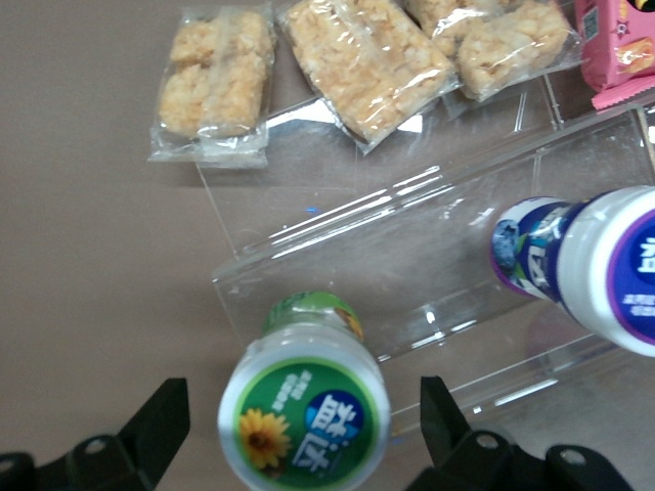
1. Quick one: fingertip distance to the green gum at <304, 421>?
About 1.4 in.
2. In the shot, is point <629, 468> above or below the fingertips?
Below.
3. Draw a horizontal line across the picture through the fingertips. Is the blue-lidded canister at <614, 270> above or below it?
Above.
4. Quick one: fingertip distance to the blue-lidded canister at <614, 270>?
About 4.4 in.
